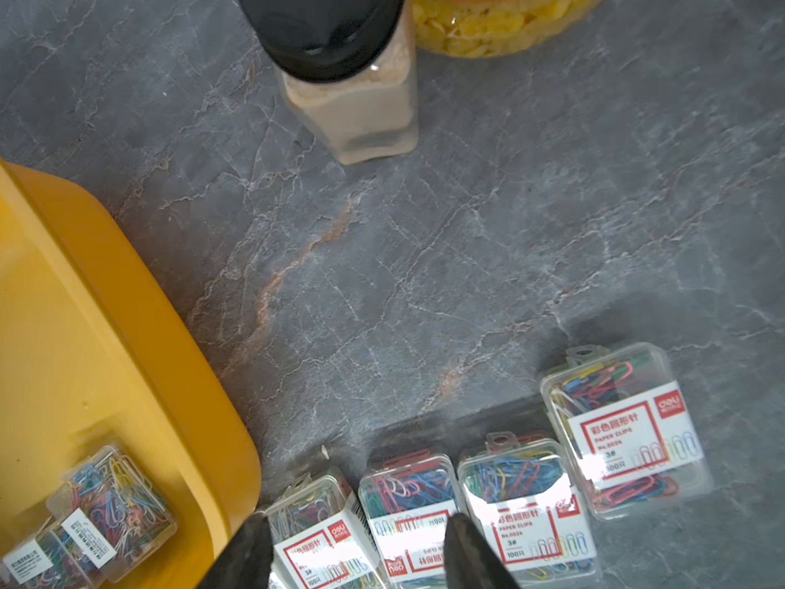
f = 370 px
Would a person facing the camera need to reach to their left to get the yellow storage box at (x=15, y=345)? no
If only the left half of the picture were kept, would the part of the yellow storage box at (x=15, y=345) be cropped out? no
